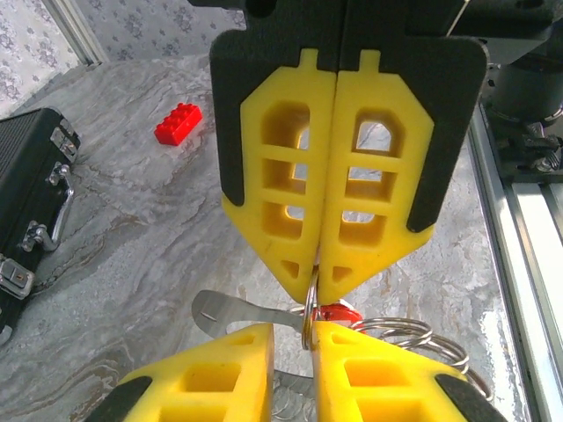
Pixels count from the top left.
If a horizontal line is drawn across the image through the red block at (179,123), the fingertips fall below it.
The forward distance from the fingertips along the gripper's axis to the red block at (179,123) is 38.2 cm.
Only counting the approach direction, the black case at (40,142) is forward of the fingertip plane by 31.6 cm.
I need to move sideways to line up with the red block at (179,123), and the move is 14.4 cm to the left.
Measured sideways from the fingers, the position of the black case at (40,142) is 28.7 cm to the left.
